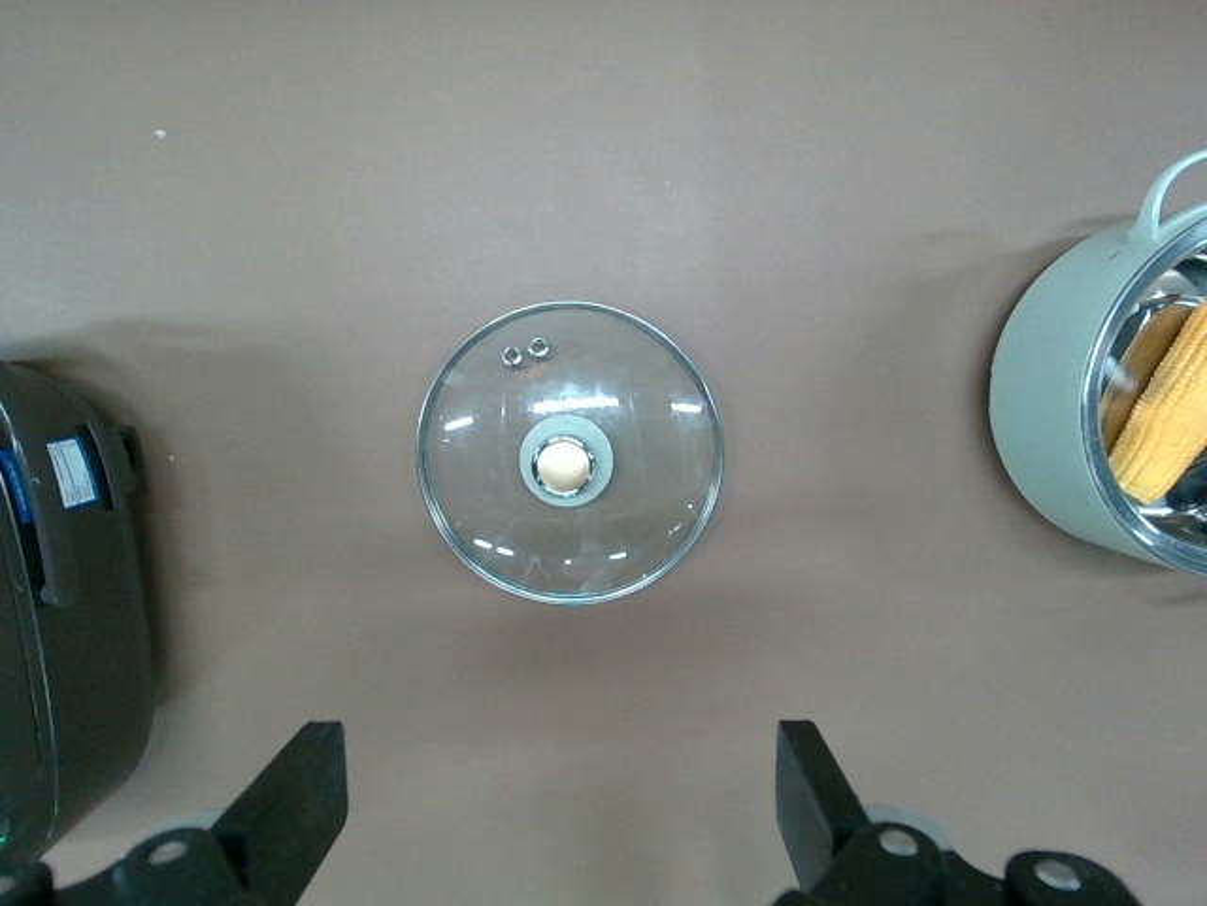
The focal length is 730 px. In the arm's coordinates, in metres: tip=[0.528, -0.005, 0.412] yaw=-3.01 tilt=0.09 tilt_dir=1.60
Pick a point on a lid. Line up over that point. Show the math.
Lid: pixel (572, 429)
Spot straight below the gripper: (600, 455)
Gap right in the picture ~ -0.021 m
Gap up in the picture ~ 0.020 m
Picture right, in the arm's axes = (cos(yaw), sin(yaw)) = (cos(-3.01), sin(-3.01)) = (-0.991, -0.131)
Picture up, in the arm's axes = (-sin(yaw), cos(yaw)) = (0.131, -0.991)
Move = gap right * picture right + gap up * picture up = -0.021 * (-0.991, -0.131) + 0.020 * (0.131, -0.991) = (0.023, -0.017) m
Goal = tip + move = (0.528, -0.005) + (0.023, -0.017) = (0.551, -0.022) m
Length of the move = sqrt(0.023**2 + (-0.017)**2) = 0.029 m
Lined up already (within 0.02 m)? 0.029 >= 0.02, so no
